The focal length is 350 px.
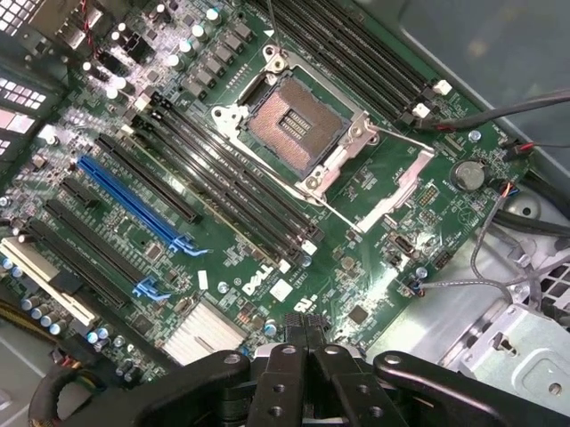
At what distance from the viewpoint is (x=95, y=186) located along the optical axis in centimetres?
25.4

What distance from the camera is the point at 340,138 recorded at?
0.791 ft

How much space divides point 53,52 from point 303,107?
0.174m

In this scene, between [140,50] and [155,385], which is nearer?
[155,385]

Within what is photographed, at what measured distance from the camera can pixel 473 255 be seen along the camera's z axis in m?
0.228

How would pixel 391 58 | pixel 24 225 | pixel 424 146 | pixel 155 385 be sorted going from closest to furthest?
pixel 155 385 < pixel 424 146 < pixel 391 58 < pixel 24 225

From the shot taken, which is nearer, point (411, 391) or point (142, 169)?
point (411, 391)

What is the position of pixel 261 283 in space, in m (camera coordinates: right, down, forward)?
(-0.016, 0.047, 0.251)

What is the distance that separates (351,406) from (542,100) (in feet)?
0.540

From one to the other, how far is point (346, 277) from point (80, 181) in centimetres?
20.4

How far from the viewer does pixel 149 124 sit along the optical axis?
0.244 m

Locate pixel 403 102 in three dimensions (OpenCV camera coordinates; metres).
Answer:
(0.081, -0.078, 0.236)

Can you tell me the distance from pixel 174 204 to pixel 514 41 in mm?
219

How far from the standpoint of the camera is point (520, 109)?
0.553 ft

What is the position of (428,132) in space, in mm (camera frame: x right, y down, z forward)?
(100, -59, 242)

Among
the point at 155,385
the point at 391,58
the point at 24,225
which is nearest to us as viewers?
the point at 155,385

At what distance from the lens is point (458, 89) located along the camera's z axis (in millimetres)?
238

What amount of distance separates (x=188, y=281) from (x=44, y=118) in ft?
0.516

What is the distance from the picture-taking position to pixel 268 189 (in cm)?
24.3

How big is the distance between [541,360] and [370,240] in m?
0.115

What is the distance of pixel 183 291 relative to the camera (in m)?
0.254

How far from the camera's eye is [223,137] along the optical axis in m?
0.221
